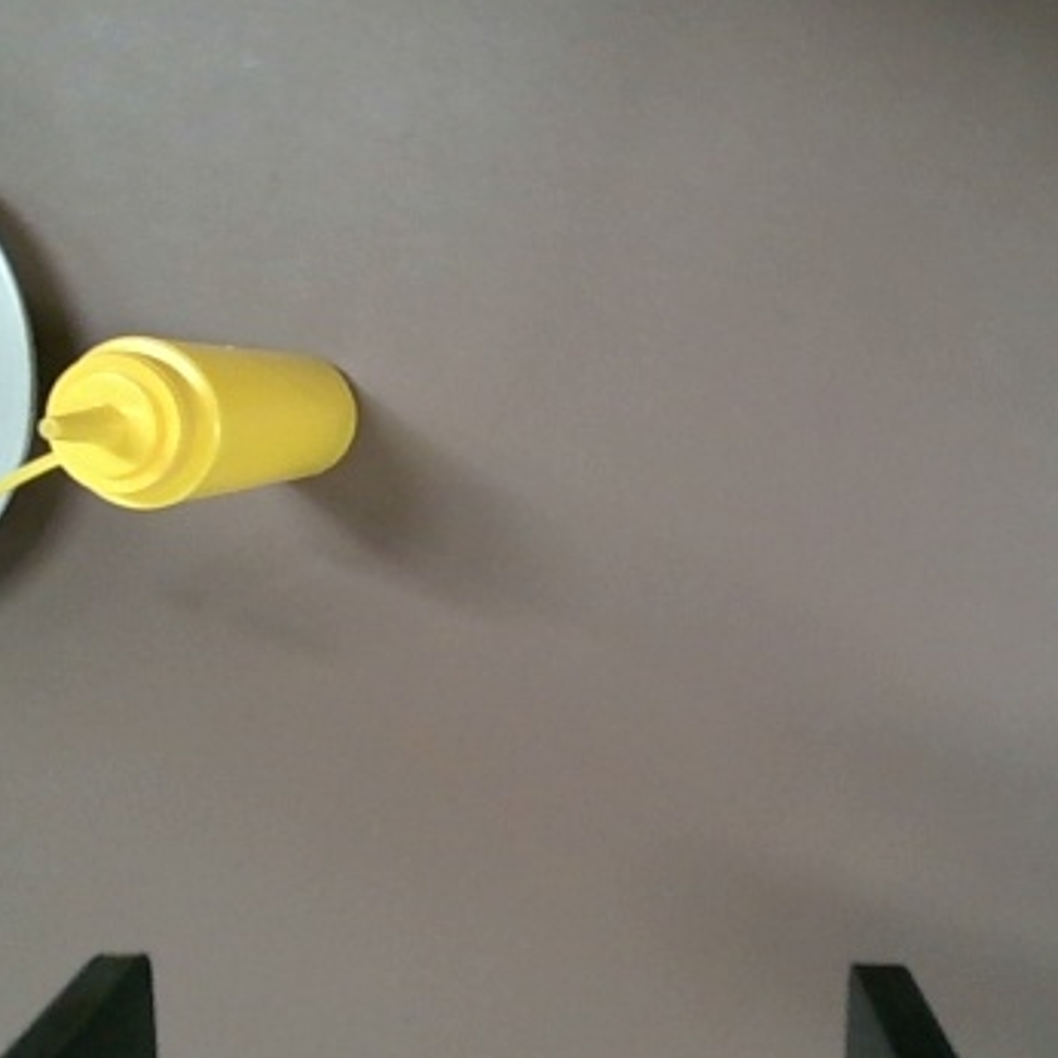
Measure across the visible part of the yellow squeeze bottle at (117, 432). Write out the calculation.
Real size ≈ 4.4 cm
Endpoints: (99, 346), (133, 504)
Size in pixels = √((133 - 99)² + (504 - 346)²) = 162 px
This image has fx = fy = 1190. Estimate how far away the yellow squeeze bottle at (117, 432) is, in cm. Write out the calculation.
Depth = focal length × real size / size in pixels = 1190 × 4.4 / 162 = 32.3 cm
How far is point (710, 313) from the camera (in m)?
0.438
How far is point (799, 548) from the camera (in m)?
0.445
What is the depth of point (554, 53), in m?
0.432
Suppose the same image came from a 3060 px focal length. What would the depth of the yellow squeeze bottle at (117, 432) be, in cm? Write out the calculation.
Depth = focal length × real size / size in pixels = 3060 × 4.4 / 162 = 83.1 cm
